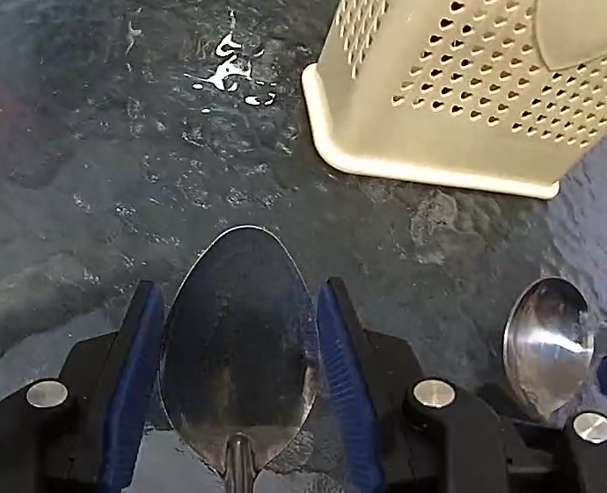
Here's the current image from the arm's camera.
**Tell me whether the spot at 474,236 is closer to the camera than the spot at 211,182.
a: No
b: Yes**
a

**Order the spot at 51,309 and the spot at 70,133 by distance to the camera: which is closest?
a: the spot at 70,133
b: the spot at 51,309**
b

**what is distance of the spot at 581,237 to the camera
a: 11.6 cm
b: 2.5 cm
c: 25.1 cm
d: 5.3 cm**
c

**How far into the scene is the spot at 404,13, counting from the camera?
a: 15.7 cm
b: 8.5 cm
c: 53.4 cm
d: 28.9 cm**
a

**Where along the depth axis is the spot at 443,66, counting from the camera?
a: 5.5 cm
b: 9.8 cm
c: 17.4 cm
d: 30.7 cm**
c

